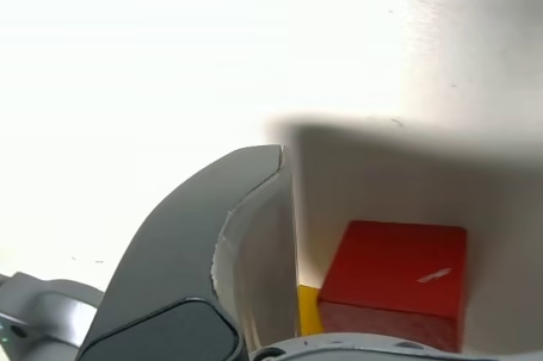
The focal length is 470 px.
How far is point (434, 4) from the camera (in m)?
0.12
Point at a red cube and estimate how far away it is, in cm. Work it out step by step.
Position in the image: (394, 275)
Endpoints: (325, 280), (464, 290)
Size in the image = √((464 − 325)² + (290 − 280)²) = 139 px
Real size ≈ 4.1 cm
Distance from the camera = focal length × real size / size in the image = 470 × 4.1 / 139 = 13.9 cm
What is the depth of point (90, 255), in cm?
24.6
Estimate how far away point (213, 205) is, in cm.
9.3
